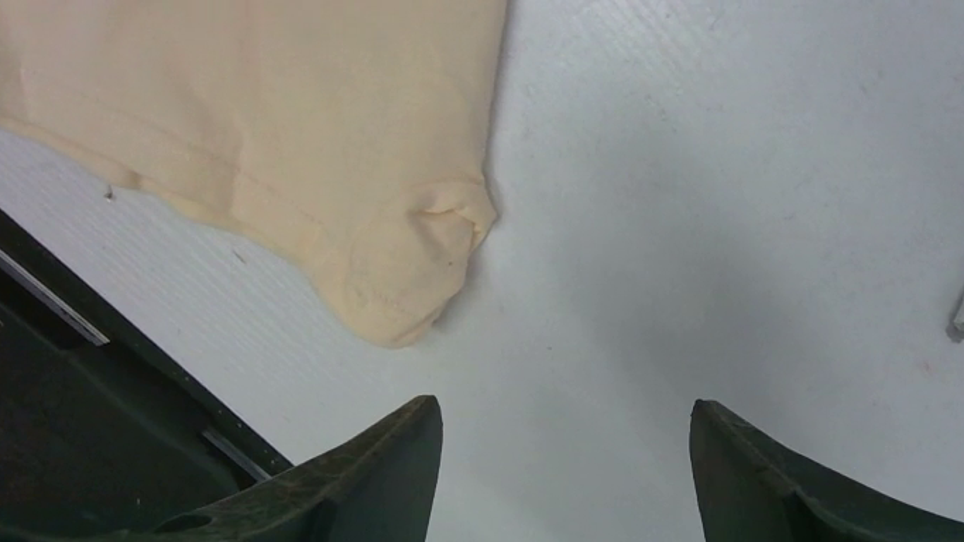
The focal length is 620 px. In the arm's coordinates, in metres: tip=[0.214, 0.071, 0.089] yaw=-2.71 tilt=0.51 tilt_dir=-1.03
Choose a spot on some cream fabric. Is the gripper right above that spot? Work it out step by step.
Cream fabric: at (287, 112)
Where the gripper would land: (580, 306)
Error right in the picture ≈ -0.100 m
Error up in the picture ≈ 0.069 m
Picture right, in the arm's axes = (cos(yaw), sin(yaw)) = (cos(-2.71), sin(-2.71)) = (-0.908, -0.418)
Picture up, in the arm's axes = (-sin(yaw), cos(yaw)) = (0.418, -0.908)
Move = error right × picture right + error up × picture up = -0.100 × (-0.908, -0.418) + 0.069 × (0.418, -0.908) = (0.120, -0.021) m
Target = tip + move = (0.214, 0.071) + (0.120, -0.021) = (0.334, 0.050) m
Distance to move = √(0.120² + (-0.021)²) = 0.122 m
Lined up (within 0.02 m)? 0.122 ≥ 0.02, so no
